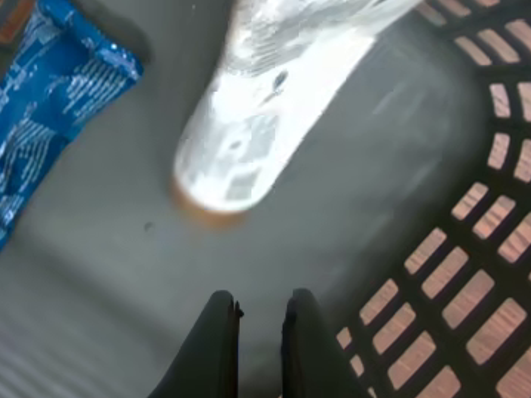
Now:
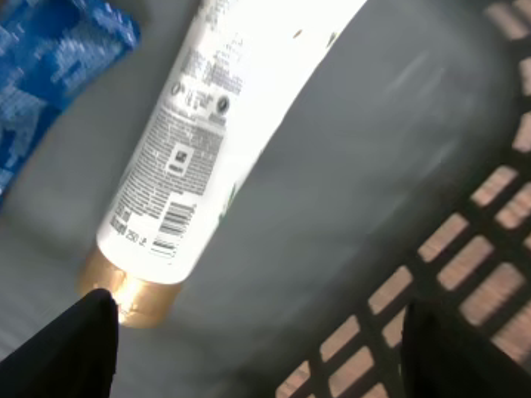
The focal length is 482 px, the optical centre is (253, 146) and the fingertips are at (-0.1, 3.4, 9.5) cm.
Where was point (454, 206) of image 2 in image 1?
[436, 221]
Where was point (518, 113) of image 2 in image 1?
[490, 133]
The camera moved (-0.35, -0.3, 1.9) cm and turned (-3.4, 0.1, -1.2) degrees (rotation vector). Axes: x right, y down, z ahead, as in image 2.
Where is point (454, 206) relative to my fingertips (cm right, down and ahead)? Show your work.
Match in image 1: (436, 221)
Lens distortion: small
Without the rotation = (436, 221) rotated by (3.4, -0.1, 1.2) degrees = (432, 196)
Parallax in x = 432 - 454 = -22 px
Pixels from centre = 432 - 253 = 179 px
Depth = (focal length * move right - pixels from centre * move ahead) / parallax = (482 * (-0.35) - 179 * 1.9) / (-22) = (-168.7 - 340.1) / (-22) = -508.8 / (-22) = 23.1 cm
Right of the camera = (x - centre x) * depth / focal length = (454 - 253) * 23.1 / 482 = 9.6 cm
Down from the camera = (y - centre y) * depth / focal length = (206 - 146) * 23.1 / 482 = 2.9 cm
From the fingertips = (right, down, depth) - fingertips = (9.6, 2.9, 23.1) - (-0.1, 3.4, 9.5) = (9.7, -0.5, 13.6) cm
Between the fingers? no
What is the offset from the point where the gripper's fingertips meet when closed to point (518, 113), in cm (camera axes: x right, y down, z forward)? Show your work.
Match in image 1: (490, 133)
Lens distortion: small
Without the rotation = (490, 133) rotated by (3.4, -0.1, 1.2) degrees = (490, 109)
Parallax in x = 490 - 518 = -28 px
Pixels from centre = 490 - 253 = 237 px
Depth = (focal length * move right - pixels from centre * move ahead) / parallax = (482 * (-0.35) - 237 * 1.9) / (-28) = (-168.7 - 450.3) / (-28) = -619 / (-28) = 22.1 cm
Right of the camera: about 12.3 cm
Down from the camera: about -1.6 cm
From the fingertips = (right, down, depth) - fingertips = (12.3, -1.6, 22.1) - (-0.1, 3.4, 9.5) = (12.4, -5.0, 12.6) cm
Between the fingers? no
